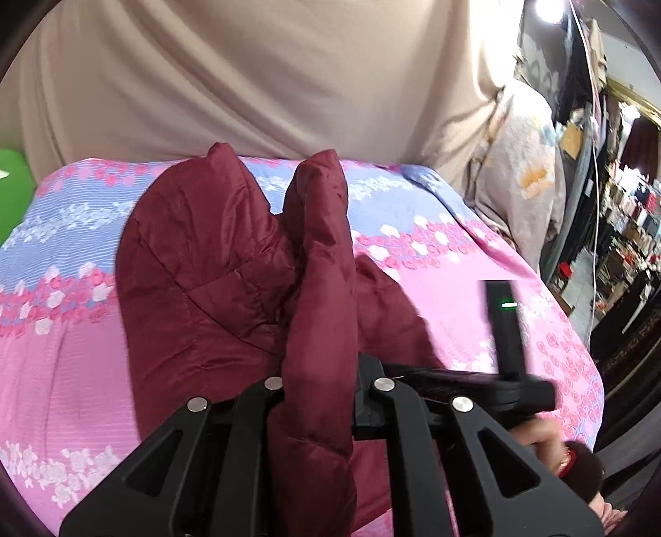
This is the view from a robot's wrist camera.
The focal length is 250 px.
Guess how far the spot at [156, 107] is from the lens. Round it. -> 0.35 metres.
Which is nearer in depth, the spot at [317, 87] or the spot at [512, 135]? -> The spot at [317, 87].
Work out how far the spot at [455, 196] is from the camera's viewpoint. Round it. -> 0.62 metres.
